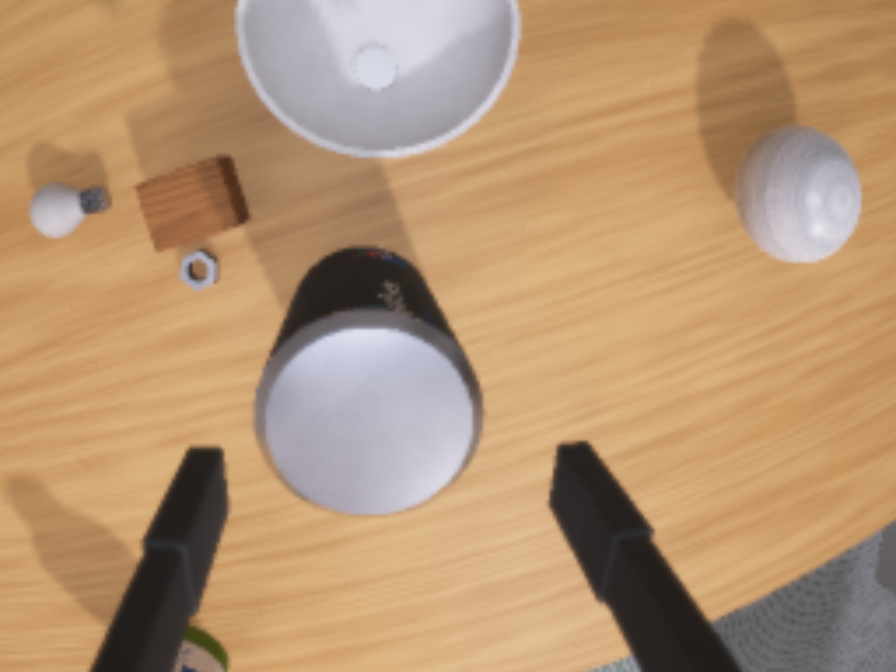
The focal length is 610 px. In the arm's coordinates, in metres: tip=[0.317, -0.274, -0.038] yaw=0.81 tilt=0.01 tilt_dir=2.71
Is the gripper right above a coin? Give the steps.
Coin: at (376, 68)
Going straight down, the gripper lands at: (388, 446)
Offset right in the image ≈ -0.001 m
Offset up in the image ≈ 0.117 m
Image right, in the arm's axes = (cos(yaw), sin(yaw)) = (cos(0.81), sin(0.81)) = (0.689, 0.724)
Image up, in the arm's axes = (-sin(yaw), cos(yaw)) = (-0.724, 0.689)
Move = offset right × image right + offset up × image up = -0.001 × (0.689, 0.724) + 0.117 × (-0.724, 0.689) = (-0.085, 0.080) m
Target = tip + move = (0.317, -0.274) + (-0.085, 0.080) = (0.232, -0.194) m
Length of the move = √((-0.085)² + 0.080²) = 0.117 m
Lined up (within 0.02 m)? 0.117 ≥ 0.02, so no
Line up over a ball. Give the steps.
Ball: at (796, 194)
Going straight down, the gripper lands at: (388, 446)
Offset right in the image ≈ 0.179 m
Offset up in the image ≈ 0.076 m
Image right, in the arm's axes = (cos(yaw), sin(yaw)) = (cos(0.81), sin(0.81)) = (0.689, 0.724)
Image up, in the arm's axes = (-sin(yaw), cos(yaw)) = (-0.724, 0.689)
Move = offset right × image right + offset up × image up = 0.179 × (0.689, 0.724) + 0.076 × (-0.724, 0.689) = (0.068, 0.182) m
Target = tip + move = (0.317, -0.274) + (0.068, 0.182) = (0.385, -0.092) m
Length of the move = √(0.068² + 0.182²) = 0.194 m
Lined up before the move (within 0.02 m)? 0.194 ≥ 0.02, so no
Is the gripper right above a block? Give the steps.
Block: at (194, 204)
Going straight down, the gripper lands at: (388, 446)
Offset right in the image ≈ -0.075 m
Offset up in the image ≈ 0.060 m
Image right, in the arm's axes = (cos(yaw), sin(yaw)) = (cos(0.81), sin(0.81)) = (0.689, 0.724)
Image up, in the arm's axes = (-sin(yaw), cos(yaw)) = (-0.724, 0.689)
Move = offset right × image right + offset up × image up = -0.075 × (0.689, 0.724) + 0.060 × (-0.724, 0.689) = (-0.095, -0.013) m
Target = tip + move = (0.317, -0.274) + (-0.095, -0.013) = (0.222, -0.287) m
Length of the move = √((-0.095)² + (-0.013)²) = 0.096 m
Lined up (within 0.02 m)? 0.096 ≥ 0.02, so no
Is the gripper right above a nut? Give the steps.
Nut: at (201, 281)
Going straight down, the gripper lands at: (388, 446)
Offset right in the image ≈ -0.080 m
Offset up in the image ≈ 0.023 m
Image right, in the arm's axes = (cos(yaw), sin(yaw)) = (cos(0.81), sin(0.81)) = (0.689, 0.724)
Image up, in the arm's axes = (-sin(yaw), cos(yaw)) = (-0.724, 0.689)
Move = offset right × image right + offset up × image up = -0.080 × (0.689, 0.724) + 0.023 × (-0.724, 0.689) = (-0.072, -0.042) m
Target = tip + move = (0.317, -0.274) + (-0.072, -0.042) = (0.245, -0.316) m
Length of the move = √((-0.072)² + (-0.042)²) = 0.083 m
Lined up (within 0.02 m)? 0.083 ≥ 0.02, so no
